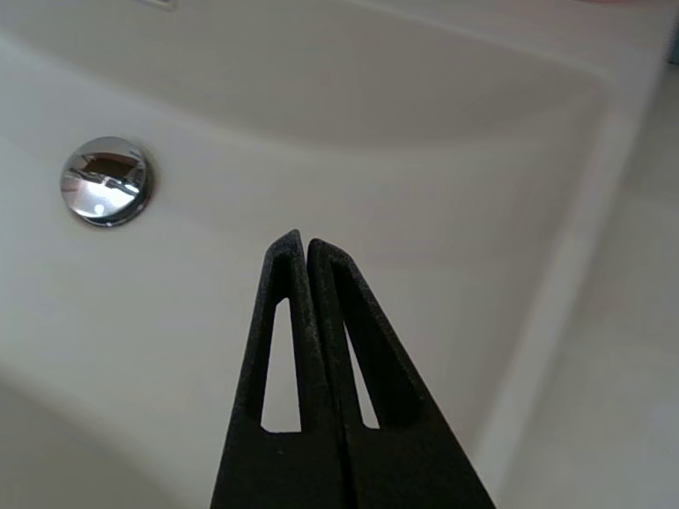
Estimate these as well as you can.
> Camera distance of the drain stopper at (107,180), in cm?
approx. 40.2 centimetres
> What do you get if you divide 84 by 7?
Dividing 84 by 7 gives 12.
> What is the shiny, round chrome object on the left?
A drain stopper.
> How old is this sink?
Can't tell from the photo.
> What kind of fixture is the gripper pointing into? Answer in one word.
Sink
